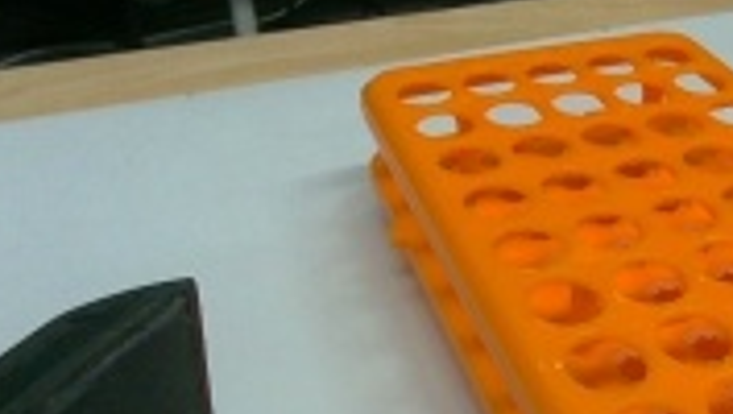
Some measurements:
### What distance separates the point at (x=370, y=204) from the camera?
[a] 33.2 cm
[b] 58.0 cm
a

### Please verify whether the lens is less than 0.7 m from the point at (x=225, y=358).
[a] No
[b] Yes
b

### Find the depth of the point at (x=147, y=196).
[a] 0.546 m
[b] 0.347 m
b

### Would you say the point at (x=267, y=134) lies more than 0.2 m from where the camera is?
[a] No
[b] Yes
b

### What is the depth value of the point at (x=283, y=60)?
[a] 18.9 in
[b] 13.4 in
a

